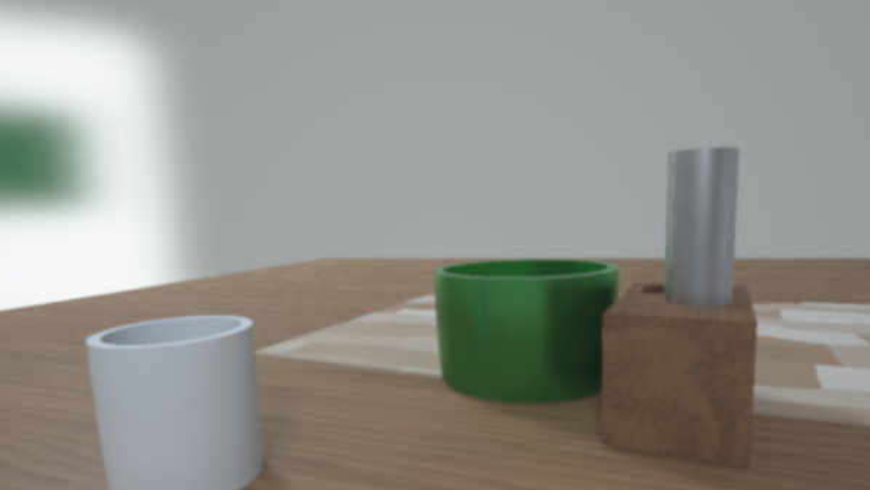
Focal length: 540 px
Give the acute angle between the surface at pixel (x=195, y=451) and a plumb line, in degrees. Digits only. 1
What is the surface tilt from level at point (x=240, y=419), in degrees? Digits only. 89
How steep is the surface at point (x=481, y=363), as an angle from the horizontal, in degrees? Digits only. 87
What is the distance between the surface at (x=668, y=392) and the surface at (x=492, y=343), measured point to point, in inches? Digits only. 3.0
